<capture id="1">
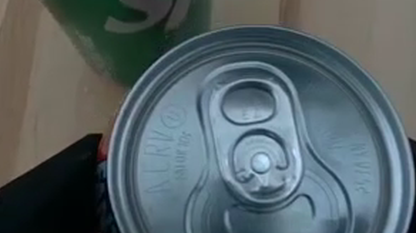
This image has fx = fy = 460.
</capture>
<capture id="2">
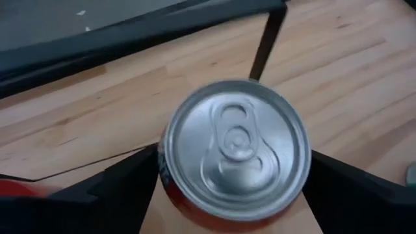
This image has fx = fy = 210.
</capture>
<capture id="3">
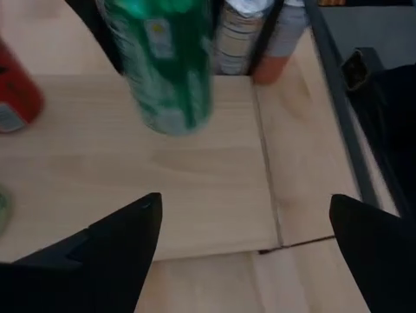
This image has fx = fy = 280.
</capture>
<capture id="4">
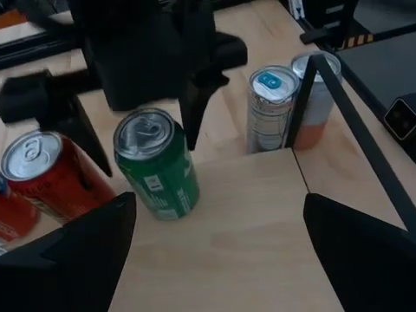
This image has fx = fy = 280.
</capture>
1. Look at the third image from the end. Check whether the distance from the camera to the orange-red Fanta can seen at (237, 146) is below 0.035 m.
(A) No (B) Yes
(A)
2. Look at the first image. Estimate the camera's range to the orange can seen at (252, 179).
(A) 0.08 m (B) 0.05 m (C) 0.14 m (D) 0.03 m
(A)
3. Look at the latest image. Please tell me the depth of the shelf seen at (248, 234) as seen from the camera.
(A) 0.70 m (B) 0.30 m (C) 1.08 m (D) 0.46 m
(B)
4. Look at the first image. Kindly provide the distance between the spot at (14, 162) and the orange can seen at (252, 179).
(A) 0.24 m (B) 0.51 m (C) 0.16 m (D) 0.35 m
(C)
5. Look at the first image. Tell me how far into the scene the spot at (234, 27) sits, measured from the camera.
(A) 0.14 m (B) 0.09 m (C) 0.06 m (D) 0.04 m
(B)
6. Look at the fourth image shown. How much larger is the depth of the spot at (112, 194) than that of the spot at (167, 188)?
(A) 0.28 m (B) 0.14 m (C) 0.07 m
(C)
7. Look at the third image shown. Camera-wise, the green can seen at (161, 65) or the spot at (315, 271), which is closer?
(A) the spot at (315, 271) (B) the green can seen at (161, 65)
(B)
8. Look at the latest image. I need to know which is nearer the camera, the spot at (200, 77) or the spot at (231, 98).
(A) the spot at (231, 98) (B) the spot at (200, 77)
(B)
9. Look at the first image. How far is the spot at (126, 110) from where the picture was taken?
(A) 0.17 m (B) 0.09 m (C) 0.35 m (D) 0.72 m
(B)
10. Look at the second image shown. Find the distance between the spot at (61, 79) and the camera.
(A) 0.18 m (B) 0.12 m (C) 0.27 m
(C)
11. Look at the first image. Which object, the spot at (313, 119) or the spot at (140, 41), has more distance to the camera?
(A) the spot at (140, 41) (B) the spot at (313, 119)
(A)
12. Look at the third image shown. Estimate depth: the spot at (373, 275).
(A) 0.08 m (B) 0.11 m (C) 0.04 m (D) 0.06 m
(A)
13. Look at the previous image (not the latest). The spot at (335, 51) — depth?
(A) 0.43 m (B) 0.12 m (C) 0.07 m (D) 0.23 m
(A)
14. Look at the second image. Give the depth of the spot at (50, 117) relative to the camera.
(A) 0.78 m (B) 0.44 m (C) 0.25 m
(C)
